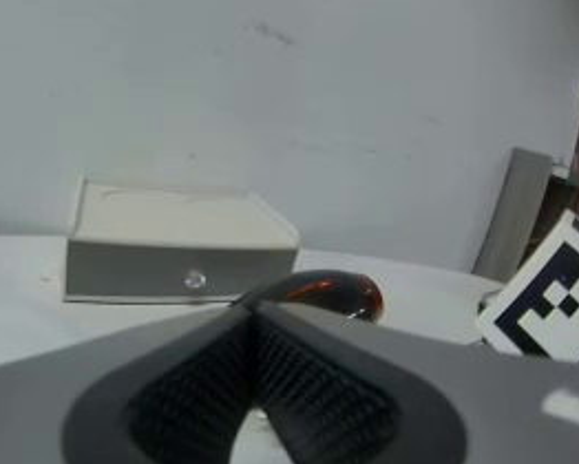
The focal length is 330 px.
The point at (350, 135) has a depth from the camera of 55cm.
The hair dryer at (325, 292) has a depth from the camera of 25cm.
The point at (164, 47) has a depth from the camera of 33cm.
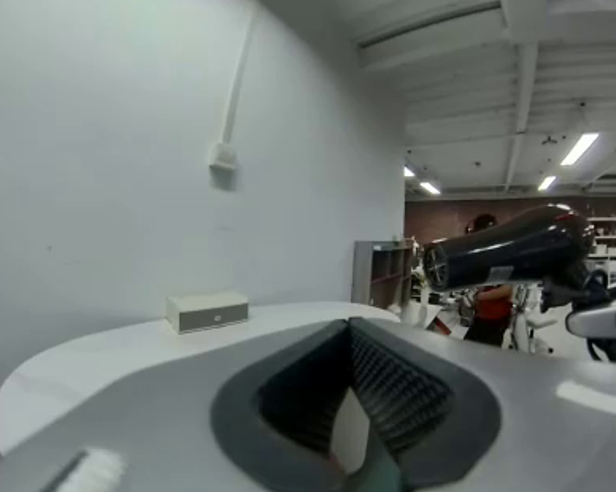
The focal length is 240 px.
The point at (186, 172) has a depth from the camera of 76cm.
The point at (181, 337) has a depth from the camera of 66cm.
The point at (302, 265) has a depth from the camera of 124cm.
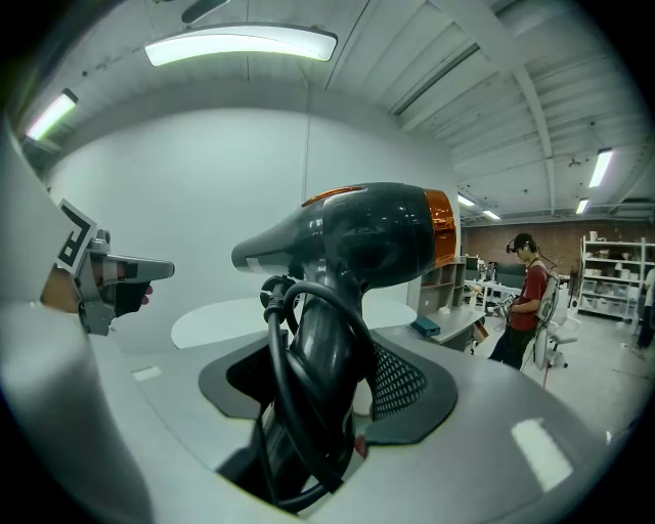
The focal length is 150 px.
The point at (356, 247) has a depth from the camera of 10cm.
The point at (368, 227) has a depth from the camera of 10cm.
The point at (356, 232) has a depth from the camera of 10cm.
